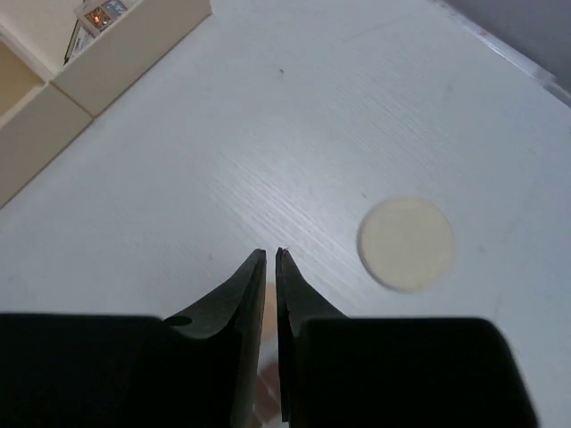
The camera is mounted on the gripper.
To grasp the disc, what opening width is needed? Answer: 9.8 centimeters
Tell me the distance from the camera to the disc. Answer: 32.5 centimeters
